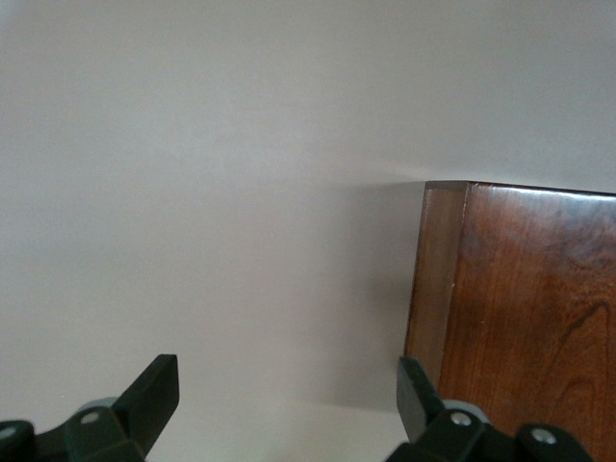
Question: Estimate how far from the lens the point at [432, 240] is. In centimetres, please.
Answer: Maybe 51.3 centimetres.

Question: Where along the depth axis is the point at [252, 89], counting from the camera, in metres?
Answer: Looks like 0.598 metres.

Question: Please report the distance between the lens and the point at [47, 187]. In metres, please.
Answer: Roughly 0.650 metres from the viewpoint.

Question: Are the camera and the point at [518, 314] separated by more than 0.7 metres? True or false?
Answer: false

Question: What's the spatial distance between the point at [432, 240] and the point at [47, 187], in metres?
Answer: About 0.652 metres, straight-line.

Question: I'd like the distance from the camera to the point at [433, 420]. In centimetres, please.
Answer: It's 11.3 centimetres away.

